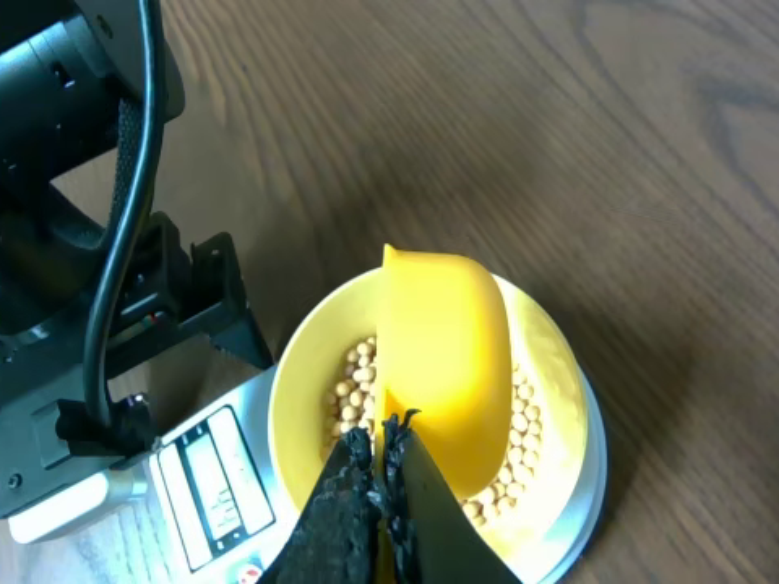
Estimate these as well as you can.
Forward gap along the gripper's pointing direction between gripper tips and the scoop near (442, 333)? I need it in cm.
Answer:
2.8 cm
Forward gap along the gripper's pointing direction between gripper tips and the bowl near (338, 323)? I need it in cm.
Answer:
13.3 cm
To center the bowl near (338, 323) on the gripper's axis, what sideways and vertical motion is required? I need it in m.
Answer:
left 0.010 m and down 0.039 m
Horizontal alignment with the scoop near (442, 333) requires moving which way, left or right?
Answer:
right
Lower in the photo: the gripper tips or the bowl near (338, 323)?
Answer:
the gripper tips
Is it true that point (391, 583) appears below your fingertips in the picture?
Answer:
yes
